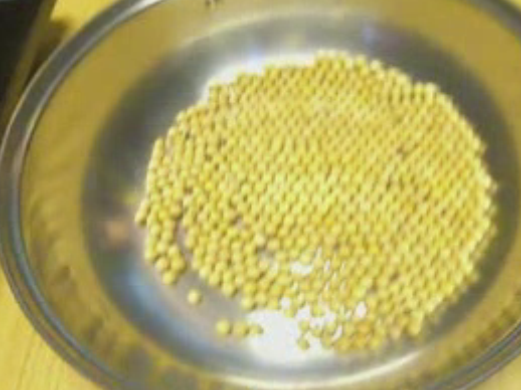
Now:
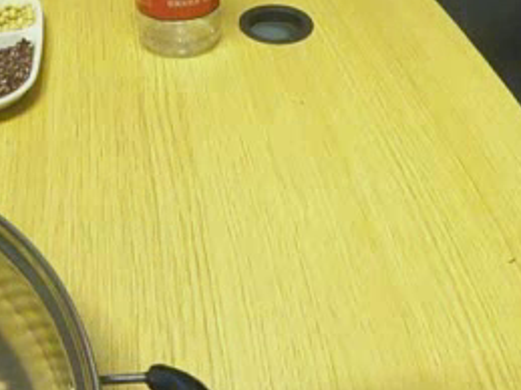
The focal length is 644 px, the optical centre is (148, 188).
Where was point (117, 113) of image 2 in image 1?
out of view
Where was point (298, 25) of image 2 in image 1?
out of view
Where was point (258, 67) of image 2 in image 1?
out of view
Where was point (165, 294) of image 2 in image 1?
out of view
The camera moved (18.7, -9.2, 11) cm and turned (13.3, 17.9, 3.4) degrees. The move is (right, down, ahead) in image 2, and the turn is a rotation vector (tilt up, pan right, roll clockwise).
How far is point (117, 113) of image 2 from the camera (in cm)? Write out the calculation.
Same point in image 1: out of view, so can't triangulate
Estimated depth ≈ 40.8 cm
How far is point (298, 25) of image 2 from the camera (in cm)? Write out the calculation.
Same point in image 1: out of view, so can't triangulate
Estimated depth ≈ 46.5 cm
